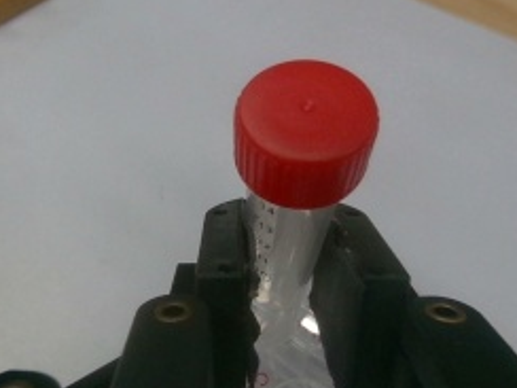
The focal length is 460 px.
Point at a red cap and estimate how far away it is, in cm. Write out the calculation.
Pixel: (306, 130)
Edges: (306, 60), (306, 208)
Span in the image = 208 − 60 = 148 px
Actual span ≈ 1.8 cm
Distance from the camera = focal length × actual span ÷ span in the image = 460 × 1.8 ÷ 148 = 5.6 cm
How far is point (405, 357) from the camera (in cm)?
7.3
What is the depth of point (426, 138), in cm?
23.6
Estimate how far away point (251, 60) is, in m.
0.27
